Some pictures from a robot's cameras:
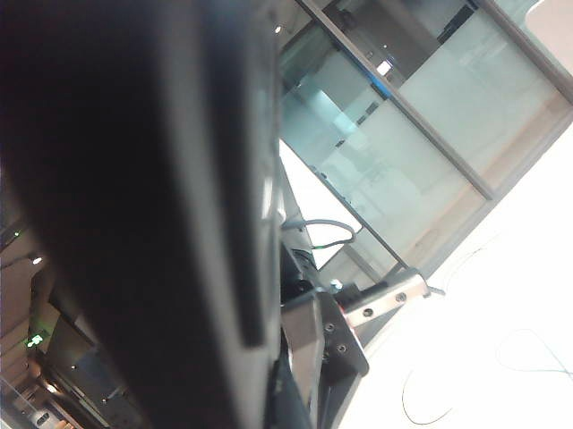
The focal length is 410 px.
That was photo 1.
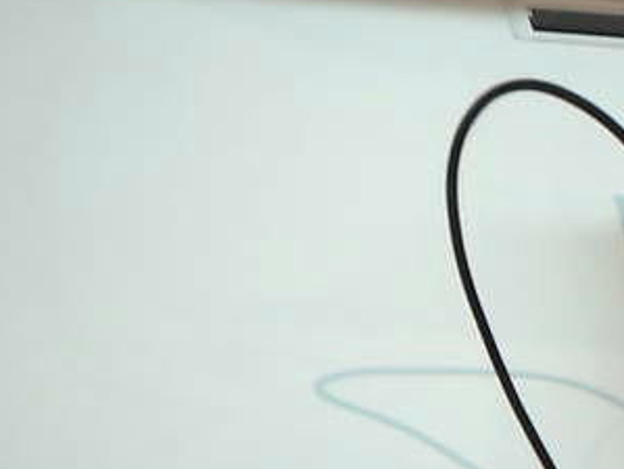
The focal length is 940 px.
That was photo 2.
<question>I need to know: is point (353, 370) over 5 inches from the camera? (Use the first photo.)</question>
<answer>Yes</answer>
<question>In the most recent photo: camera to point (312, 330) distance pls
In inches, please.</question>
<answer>Looks like 14.6 inches.</answer>
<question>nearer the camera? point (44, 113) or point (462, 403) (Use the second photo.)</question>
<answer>Point (462, 403), by the look of it.</answer>
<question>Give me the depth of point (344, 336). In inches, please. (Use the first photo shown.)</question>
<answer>Approximately 9.2 inches.</answer>
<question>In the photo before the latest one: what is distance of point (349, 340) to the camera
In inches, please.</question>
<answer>Around 9.2 inches.</answer>
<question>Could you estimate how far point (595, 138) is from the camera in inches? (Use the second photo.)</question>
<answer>I'd estimate 20.5 inches.</answer>
